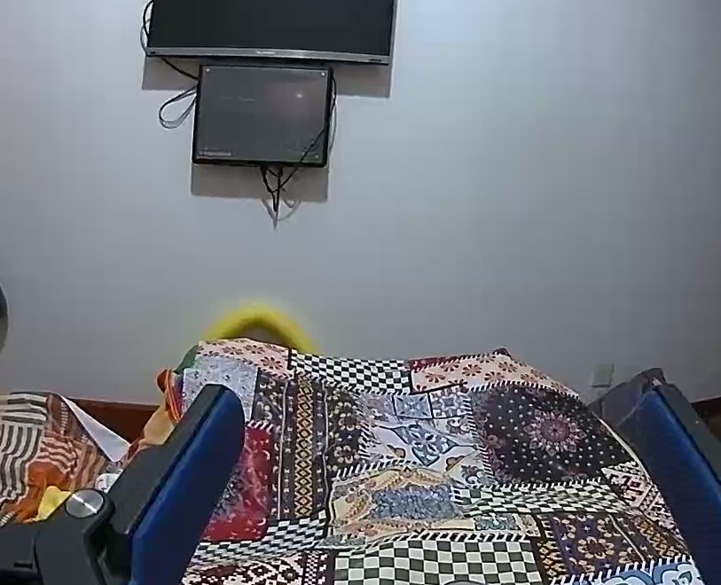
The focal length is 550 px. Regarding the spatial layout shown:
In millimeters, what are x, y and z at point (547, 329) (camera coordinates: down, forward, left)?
(134, 1808, -644)

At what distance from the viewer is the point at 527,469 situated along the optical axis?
0.832 metres

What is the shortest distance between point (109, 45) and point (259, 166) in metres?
0.634

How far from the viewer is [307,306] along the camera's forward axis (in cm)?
169.7

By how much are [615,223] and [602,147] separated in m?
0.274

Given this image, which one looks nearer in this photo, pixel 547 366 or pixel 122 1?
pixel 122 1

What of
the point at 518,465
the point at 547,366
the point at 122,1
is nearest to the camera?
the point at 518,465

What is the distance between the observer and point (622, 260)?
1.778m

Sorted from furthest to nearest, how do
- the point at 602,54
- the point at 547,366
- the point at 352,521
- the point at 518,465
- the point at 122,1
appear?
the point at 547,366, the point at 602,54, the point at 122,1, the point at 518,465, the point at 352,521

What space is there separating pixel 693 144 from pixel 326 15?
1402 millimetres

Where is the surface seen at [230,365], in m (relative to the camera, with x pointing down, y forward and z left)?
(0.126, 0.907, 0.224)

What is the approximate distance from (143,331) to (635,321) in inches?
67.99

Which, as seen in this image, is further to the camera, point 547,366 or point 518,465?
point 547,366

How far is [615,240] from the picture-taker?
5.769 feet

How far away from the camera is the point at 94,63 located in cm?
144.7

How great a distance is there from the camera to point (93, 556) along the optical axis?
7.1 cm

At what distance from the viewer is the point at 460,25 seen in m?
1.539

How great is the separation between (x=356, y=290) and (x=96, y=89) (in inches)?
41.29

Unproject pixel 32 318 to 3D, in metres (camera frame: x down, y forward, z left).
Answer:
(0.110, 1.598, 1.114)

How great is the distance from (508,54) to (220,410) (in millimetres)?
1732

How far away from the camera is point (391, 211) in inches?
65.17

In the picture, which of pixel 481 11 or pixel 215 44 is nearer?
pixel 215 44

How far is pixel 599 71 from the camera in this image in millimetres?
1612
